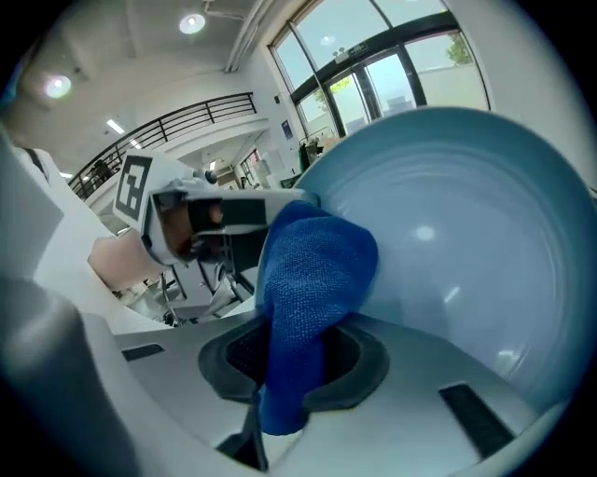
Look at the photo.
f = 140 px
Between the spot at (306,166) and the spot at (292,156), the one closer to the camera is the spot at (306,166).
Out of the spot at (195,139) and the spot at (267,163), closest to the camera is the spot at (195,139).
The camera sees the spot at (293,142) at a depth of 3.13 metres.
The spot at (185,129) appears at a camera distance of 2.55 metres.
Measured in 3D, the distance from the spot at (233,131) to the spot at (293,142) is 1.67 metres.
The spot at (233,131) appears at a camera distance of 3.10 metres.
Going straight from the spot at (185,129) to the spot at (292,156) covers 2.98 metres.
